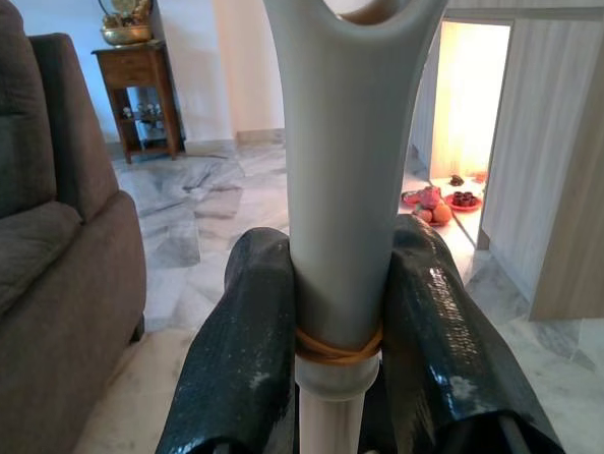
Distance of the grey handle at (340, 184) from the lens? 6.8 centimetres.
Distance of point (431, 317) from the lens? 6.4 centimetres.
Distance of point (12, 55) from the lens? 80.0 centimetres.
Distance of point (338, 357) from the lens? 8.5 centimetres.
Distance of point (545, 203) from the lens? 104.7 centimetres.
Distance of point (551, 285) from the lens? 108.8 centimetres.
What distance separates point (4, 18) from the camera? 80.1 centimetres.
